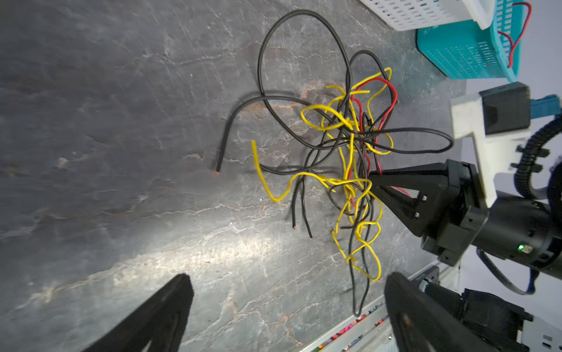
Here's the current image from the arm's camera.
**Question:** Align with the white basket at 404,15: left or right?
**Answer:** right

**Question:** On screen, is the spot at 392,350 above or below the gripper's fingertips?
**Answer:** below

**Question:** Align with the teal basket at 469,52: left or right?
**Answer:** right

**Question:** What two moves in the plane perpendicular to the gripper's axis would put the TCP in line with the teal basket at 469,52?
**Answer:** right 12.1 inches and up 4.3 inches

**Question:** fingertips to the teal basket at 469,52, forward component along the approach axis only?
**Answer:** 12.2 inches

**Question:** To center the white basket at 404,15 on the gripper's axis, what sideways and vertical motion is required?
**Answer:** right 6.3 inches and up 5.7 inches

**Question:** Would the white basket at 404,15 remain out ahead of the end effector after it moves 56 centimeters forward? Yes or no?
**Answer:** no

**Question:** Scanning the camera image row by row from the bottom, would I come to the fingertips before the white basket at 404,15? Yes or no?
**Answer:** yes

